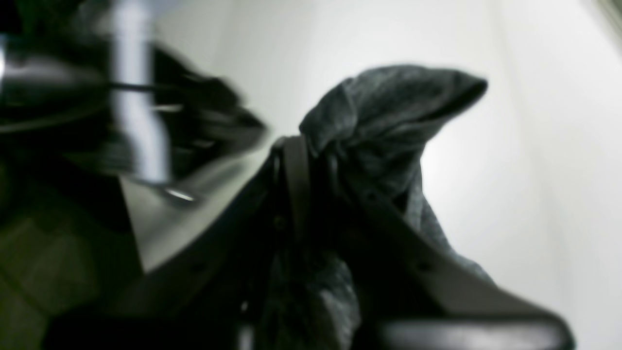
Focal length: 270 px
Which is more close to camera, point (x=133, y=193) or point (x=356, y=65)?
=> Point (x=133, y=193)
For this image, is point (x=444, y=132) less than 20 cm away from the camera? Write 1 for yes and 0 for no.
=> 0
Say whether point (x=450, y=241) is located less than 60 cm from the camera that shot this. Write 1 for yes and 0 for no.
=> 1
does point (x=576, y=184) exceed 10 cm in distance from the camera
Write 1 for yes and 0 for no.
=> 1
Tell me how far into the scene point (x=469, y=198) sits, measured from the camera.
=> Roughly 25.3 cm
